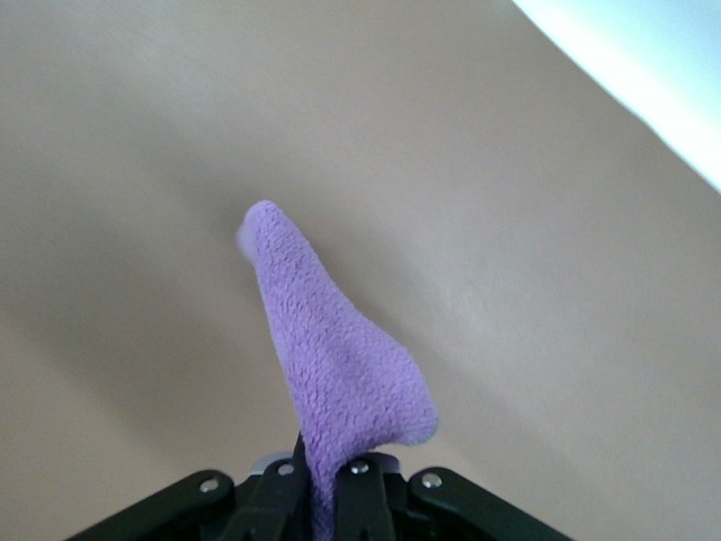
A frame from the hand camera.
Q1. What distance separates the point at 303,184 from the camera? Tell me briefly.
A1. The camera sees the point at 303,184 at a depth of 41.0 centimetres.

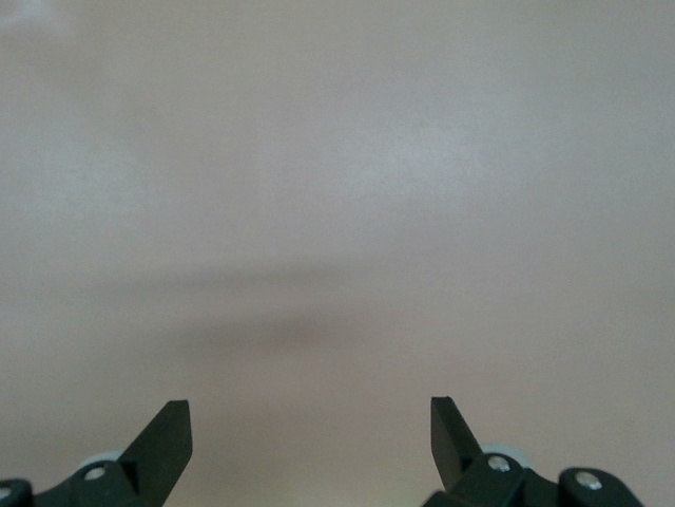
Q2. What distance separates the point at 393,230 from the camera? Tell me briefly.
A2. The camera sees the point at 393,230 at a depth of 61.8 centimetres.

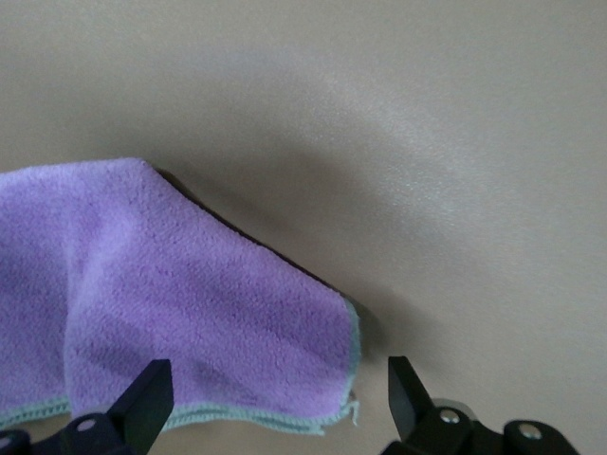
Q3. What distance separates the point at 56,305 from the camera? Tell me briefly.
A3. The camera sees the point at 56,305 at a depth of 16.7 centimetres.

